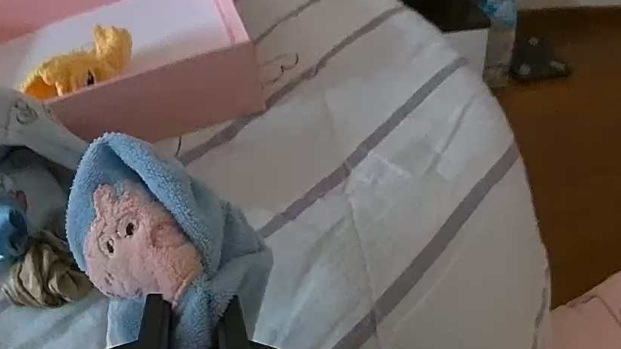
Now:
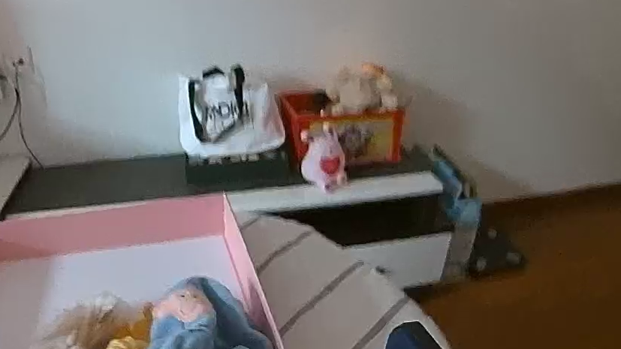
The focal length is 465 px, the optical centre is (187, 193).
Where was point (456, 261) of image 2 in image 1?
[496, 63]
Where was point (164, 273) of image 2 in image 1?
[141, 15]
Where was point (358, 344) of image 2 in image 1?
[345, 40]
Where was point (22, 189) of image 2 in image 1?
hidden
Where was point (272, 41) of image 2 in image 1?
out of view
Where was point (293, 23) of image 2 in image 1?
out of view
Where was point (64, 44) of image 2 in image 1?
out of view
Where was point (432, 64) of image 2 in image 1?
out of view
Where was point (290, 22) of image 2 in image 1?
out of view
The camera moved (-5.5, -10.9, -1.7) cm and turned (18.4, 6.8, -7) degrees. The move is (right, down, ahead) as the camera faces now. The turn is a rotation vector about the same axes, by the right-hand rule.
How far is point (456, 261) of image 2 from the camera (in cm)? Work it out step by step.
Same point in image 1: (496, 63)
Lens distortion: too large to triangulate
Depth by eye ≈ 127.1 cm
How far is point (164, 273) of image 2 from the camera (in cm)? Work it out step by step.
Same point in image 1: (141, 15)
Lens distortion: too large to triangulate
Depth by eye ≈ 42.5 cm
